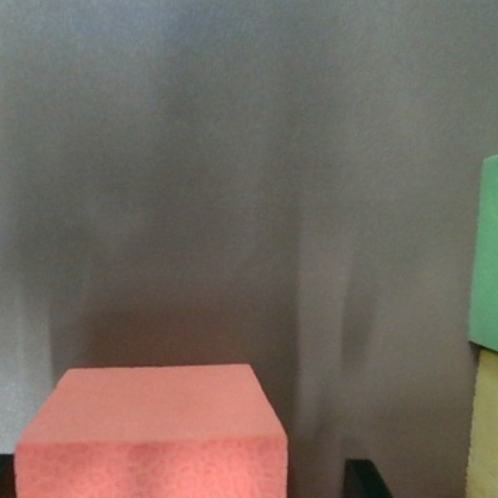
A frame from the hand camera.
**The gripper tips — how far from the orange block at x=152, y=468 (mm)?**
52 mm

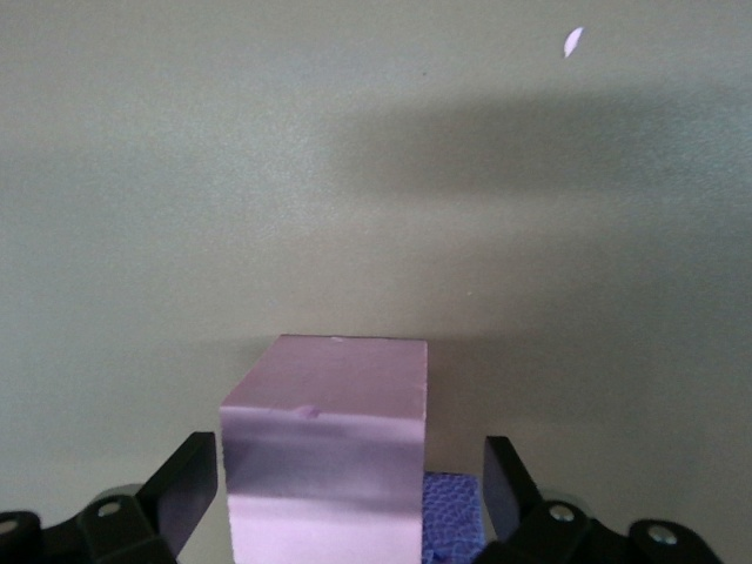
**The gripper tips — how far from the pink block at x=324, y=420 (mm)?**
40 mm

